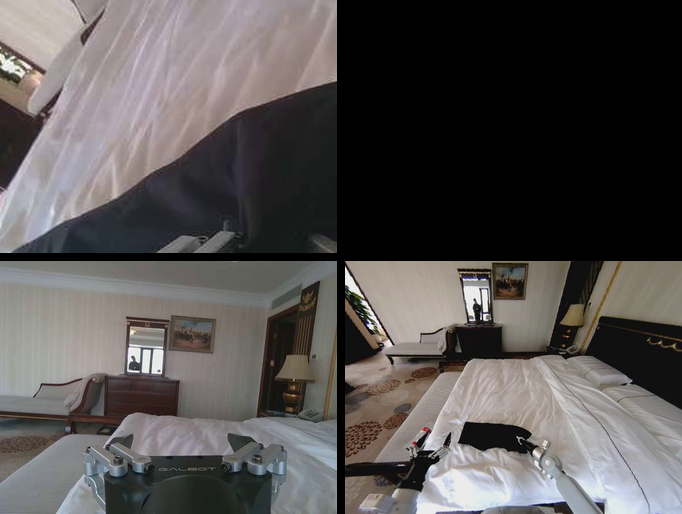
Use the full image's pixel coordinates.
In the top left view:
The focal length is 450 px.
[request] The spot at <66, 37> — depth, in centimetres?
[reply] It's 439.5 cm away.
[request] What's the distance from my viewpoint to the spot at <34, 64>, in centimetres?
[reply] Approximately 465.8 cm.
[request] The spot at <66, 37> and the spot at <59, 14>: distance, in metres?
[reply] About 0.246 m.
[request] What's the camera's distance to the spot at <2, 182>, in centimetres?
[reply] Maybe 480.8 cm.
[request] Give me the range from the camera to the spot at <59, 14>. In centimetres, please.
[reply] Approximately 422.2 cm.
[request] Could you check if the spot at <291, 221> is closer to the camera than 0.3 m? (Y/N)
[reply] Y
